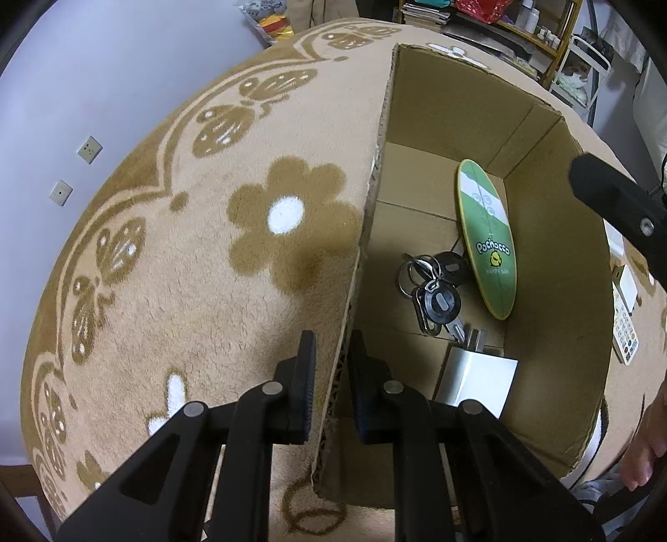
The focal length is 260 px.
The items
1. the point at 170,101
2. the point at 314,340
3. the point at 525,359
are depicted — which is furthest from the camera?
the point at 170,101

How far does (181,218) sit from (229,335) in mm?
123

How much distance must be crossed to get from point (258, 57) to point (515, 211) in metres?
0.456

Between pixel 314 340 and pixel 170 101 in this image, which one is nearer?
pixel 314 340

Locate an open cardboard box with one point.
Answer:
(555, 267)

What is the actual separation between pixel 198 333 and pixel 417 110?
0.819 ft

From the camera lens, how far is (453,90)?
0.138 meters

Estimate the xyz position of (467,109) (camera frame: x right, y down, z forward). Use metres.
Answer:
(0.107, -0.127, 0.150)

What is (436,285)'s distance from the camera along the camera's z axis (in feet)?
0.574

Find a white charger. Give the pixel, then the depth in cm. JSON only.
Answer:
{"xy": [475, 380], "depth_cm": 14.0}

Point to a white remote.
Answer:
(625, 329)

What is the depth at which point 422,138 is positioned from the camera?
199 millimetres

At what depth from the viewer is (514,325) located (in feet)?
0.548

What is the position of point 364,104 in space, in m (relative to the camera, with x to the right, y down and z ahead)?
(0.037, -0.186, 0.239)

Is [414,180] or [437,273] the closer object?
[437,273]

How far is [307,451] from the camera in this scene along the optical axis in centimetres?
15.8

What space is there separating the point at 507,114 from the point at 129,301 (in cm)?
36.7

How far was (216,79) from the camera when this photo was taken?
12.09 inches

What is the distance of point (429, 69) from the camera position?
128 millimetres

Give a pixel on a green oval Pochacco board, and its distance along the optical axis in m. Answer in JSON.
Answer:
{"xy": [488, 246], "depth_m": 0.178}

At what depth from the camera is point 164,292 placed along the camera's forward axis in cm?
19.1
